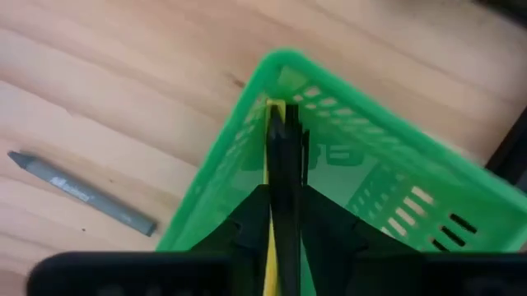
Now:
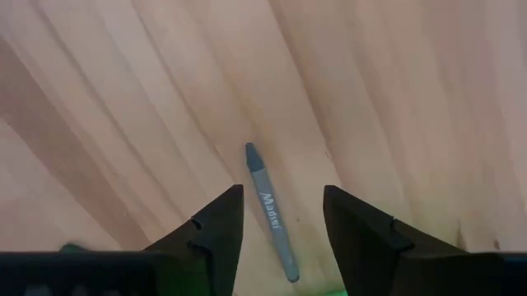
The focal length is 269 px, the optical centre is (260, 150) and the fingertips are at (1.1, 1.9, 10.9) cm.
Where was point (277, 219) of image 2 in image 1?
[82, 192]
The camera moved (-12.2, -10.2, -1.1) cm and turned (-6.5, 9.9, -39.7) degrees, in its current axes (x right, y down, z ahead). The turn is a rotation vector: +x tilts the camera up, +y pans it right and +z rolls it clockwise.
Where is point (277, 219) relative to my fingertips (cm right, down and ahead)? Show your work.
Match in image 1: (82, 192)
Lens distortion: small
Corrected for the turn = (82, 192) rotated by (6.5, -9.9, 39.7) degrees = (34, 7)
Parallax in x = 34 - 277 = -243 px
Pixels from centre = 34 - 260 = -226 px
Depth = (focal length × move right - pixels from centre × move ahead) / parallax = (269 × (-12.2) - (-226) × (-1.1)) / (-243) = (-3281.8 - 248.6) / (-243) = -3530.4 / (-243) = 14.5 cm
Right of the camera = (x - centre x) × depth / focal length = (277 - 260) × 14.5 / 269 = 0.9 cm
Down from the camera = (y - centre y) × depth / focal length = (219 - 150) × 14.5 / 269 = 3.7 cm
From the fingertips = (right, down, depth) - fingertips = (0.9, 3.7, 14.5) - (1.1, 1.9, 10.9) = (-0.2, 1.8, 3.6) cm
Is that point where the fingertips would close? no
